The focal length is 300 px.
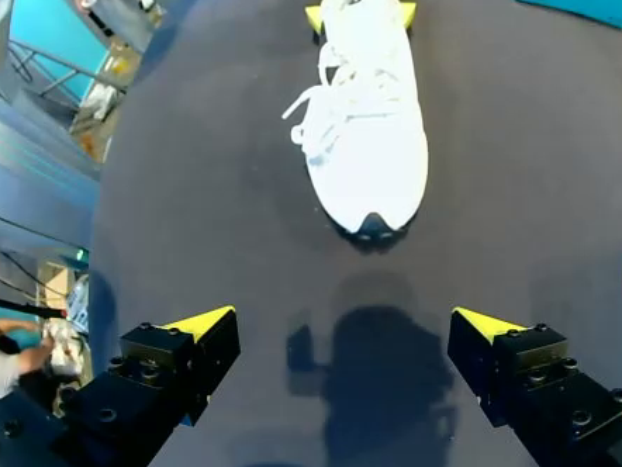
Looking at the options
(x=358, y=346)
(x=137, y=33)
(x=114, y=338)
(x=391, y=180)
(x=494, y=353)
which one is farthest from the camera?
(x=137, y=33)

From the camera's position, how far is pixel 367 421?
0.214 m

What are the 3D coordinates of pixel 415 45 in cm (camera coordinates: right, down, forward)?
(12.1, -22.3, 28.5)

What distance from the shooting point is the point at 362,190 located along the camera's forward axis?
200 millimetres

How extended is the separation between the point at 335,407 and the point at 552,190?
288 millimetres

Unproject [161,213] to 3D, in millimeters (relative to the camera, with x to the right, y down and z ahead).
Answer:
(-169, -19, 302)

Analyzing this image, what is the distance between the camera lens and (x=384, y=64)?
19.7 centimetres

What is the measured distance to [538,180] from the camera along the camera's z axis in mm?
223

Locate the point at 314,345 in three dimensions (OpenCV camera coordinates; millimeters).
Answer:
(1, 95, 239)

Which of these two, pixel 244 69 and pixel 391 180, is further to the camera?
pixel 244 69

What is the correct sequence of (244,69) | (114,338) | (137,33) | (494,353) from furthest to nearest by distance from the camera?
(137,33) → (244,69) → (114,338) → (494,353)

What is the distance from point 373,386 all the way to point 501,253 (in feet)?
0.520

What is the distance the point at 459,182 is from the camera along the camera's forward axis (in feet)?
0.793

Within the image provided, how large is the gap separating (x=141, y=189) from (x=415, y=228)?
0.311 metres

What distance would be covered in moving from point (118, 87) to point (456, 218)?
6.906ft

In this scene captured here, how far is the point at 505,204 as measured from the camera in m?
0.227

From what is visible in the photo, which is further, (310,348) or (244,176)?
(244,176)

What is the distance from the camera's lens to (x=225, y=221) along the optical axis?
282 millimetres

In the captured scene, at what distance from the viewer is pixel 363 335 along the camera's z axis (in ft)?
0.763

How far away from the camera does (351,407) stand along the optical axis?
22.1 cm

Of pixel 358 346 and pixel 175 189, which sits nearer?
pixel 358 346

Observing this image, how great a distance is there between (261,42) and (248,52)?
23 millimetres

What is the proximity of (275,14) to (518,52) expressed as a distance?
34.7 centimetres
